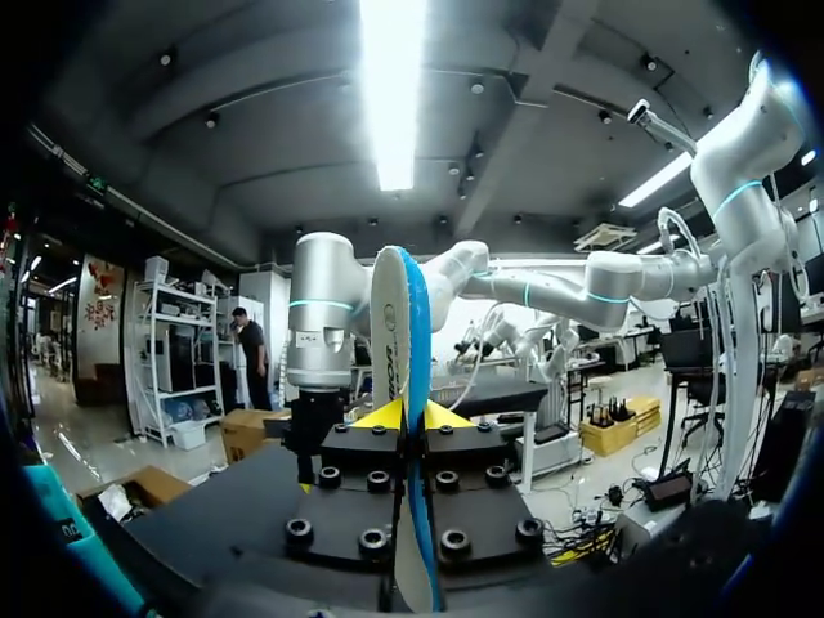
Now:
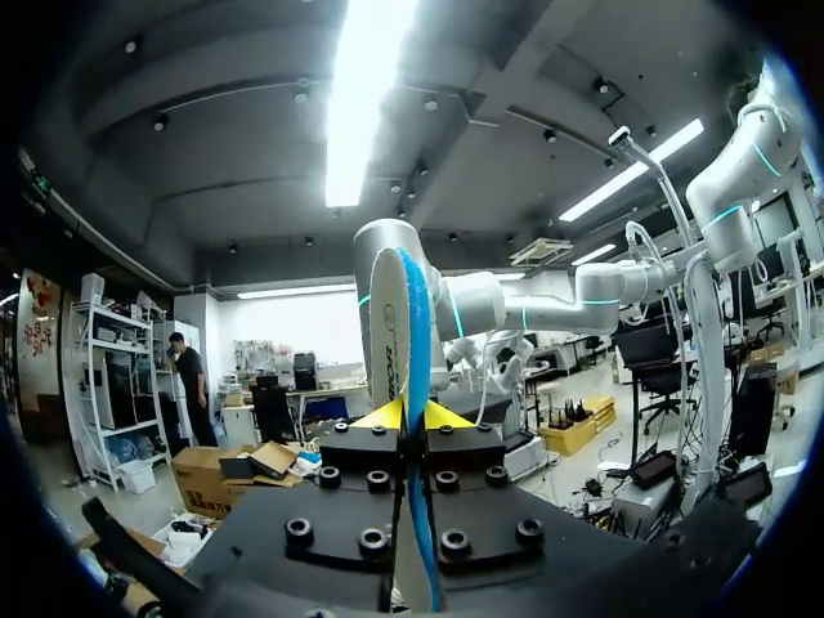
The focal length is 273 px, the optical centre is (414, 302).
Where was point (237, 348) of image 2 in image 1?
hidden
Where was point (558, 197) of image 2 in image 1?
[620, 181]
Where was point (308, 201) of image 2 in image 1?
[365, 185]
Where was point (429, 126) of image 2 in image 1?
[478, 109]
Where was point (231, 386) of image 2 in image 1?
hidden
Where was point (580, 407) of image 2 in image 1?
[622, 407]
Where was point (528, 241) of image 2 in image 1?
[592, 226]
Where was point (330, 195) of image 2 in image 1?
[382, 179]
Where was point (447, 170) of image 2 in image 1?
[501, 152]
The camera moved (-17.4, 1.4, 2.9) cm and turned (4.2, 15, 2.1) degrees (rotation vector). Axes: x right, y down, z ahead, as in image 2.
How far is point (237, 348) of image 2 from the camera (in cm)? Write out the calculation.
In image 1: hidden, so can't triangulate
Estimated depth ≈ 427.3 cm
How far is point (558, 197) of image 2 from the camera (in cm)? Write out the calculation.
In image 1: (620, 181)
Lens distortion: too large to triangulate
Estimated depth ≈ 415.3 cm
